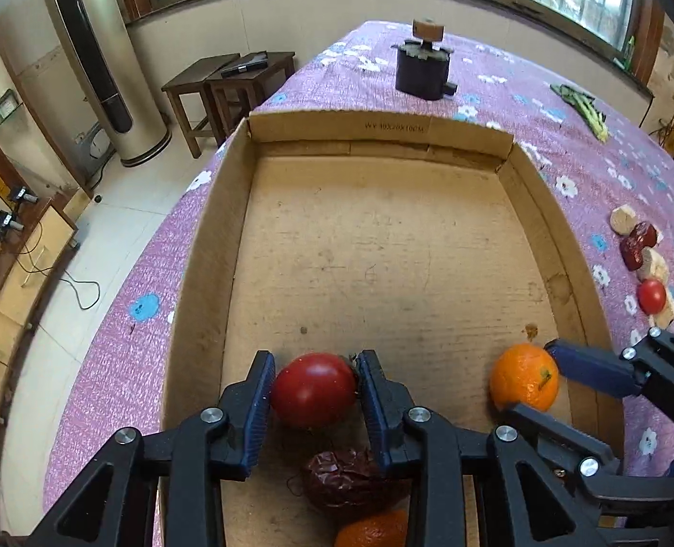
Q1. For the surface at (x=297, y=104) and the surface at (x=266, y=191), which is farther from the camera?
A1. The surface at (x=297, y=104) is further.

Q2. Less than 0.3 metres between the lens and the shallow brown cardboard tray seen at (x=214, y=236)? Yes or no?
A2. Yes.

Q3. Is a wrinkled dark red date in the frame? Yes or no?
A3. Yes.

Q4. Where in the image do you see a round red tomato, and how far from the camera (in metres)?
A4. (x=312, y=390), 0.097 metres

